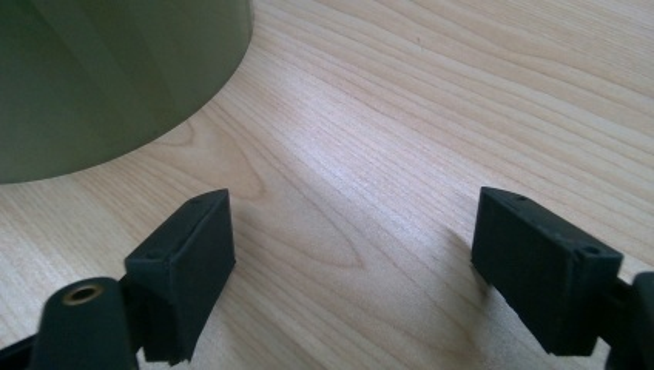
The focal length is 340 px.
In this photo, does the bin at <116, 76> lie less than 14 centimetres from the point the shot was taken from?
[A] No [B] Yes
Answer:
B
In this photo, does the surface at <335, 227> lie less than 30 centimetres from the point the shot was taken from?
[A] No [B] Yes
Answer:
B
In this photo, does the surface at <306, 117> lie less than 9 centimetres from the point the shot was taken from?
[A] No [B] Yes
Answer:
A
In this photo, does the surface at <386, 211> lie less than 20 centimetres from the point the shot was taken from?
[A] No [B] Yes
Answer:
B
